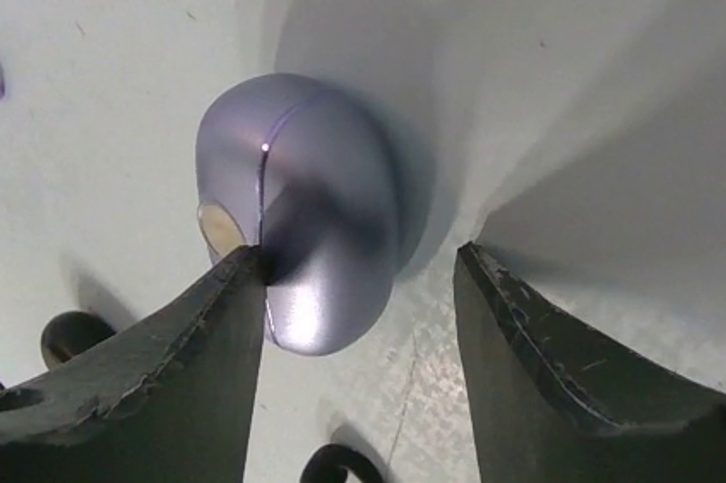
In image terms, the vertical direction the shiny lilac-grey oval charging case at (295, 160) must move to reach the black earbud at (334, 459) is down.
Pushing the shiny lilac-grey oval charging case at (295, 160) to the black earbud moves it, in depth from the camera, farther
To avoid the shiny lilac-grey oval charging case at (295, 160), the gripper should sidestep right.
